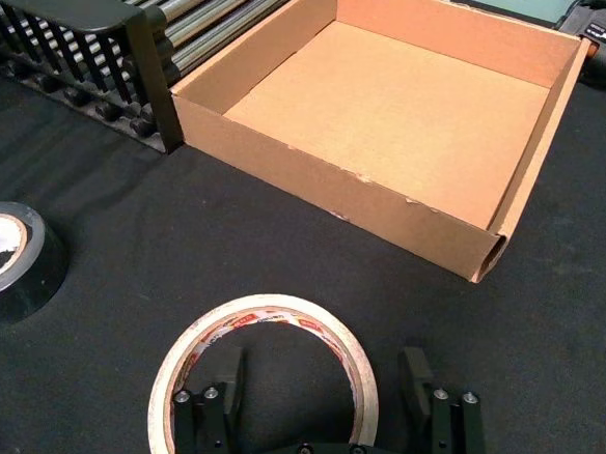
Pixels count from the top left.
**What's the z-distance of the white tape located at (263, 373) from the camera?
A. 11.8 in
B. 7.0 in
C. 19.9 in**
B. 7.0 in

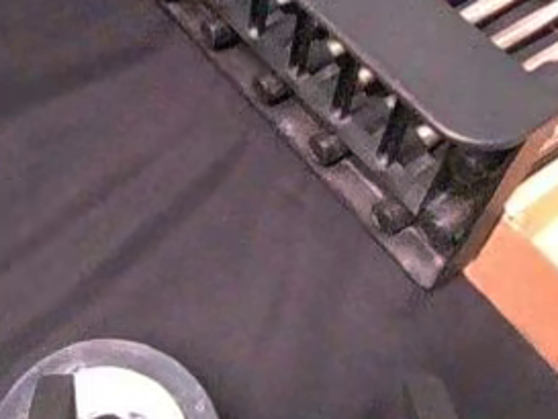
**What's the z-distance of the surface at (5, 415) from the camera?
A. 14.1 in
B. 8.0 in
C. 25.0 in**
B. 8.0 in

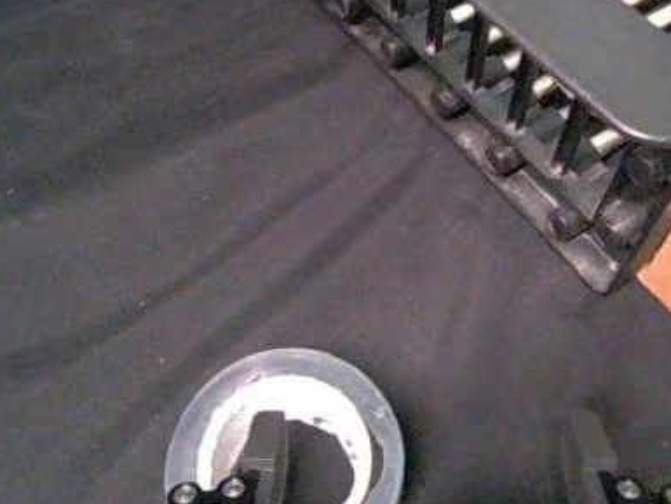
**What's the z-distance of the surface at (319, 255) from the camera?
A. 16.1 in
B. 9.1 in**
B. 9.1 in

